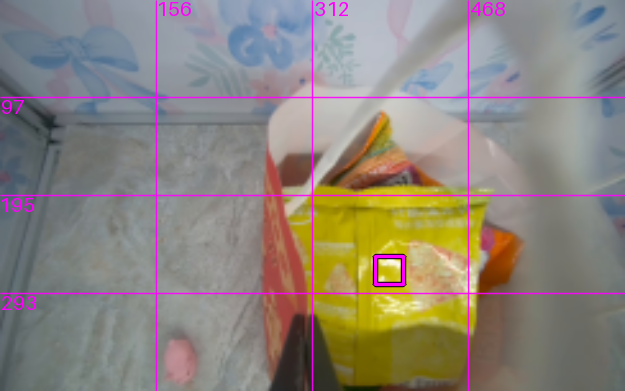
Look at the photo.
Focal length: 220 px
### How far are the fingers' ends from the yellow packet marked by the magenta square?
around 6 centimeters

